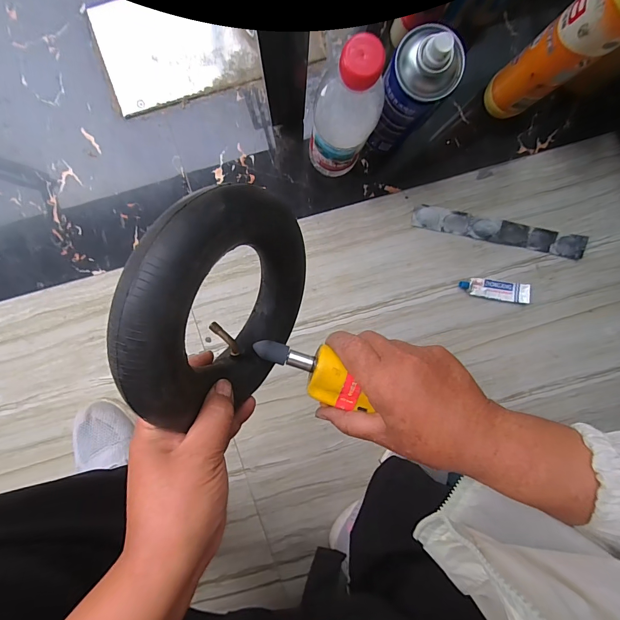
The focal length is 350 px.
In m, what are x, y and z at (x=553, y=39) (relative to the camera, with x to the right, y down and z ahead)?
(0.239, -0.265, 0.344)

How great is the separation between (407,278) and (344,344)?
267mm

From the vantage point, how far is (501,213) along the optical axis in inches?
19.59

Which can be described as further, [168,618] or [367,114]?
[367,114]

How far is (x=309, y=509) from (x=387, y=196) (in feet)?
1.59

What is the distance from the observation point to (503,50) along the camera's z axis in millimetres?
472

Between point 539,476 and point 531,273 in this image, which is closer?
point 539,476

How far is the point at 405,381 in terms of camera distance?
248mm

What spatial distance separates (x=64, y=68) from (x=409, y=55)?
441mm

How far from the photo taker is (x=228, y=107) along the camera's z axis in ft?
1.53

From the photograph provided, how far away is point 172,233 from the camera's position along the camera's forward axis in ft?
0.59

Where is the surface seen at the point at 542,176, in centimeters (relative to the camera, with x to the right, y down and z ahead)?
(32.3, -18.5, 48.7)

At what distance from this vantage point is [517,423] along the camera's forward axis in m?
0.24

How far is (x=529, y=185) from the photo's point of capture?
48.8 cm

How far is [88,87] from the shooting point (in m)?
0.46

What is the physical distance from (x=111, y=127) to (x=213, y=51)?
6.59 inches

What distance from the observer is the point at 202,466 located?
0.715 feet

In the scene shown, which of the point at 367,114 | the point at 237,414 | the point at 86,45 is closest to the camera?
the point at 237,414

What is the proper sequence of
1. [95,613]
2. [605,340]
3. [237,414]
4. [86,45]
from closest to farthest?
[95,613], [237,414], [86,45], [605,340]

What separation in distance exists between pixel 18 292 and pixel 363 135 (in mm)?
516

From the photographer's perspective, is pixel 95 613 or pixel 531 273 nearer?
pixel 95 613

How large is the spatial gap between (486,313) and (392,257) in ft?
0.53

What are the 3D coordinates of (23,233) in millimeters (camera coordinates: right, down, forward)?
(-390, -104, 477)
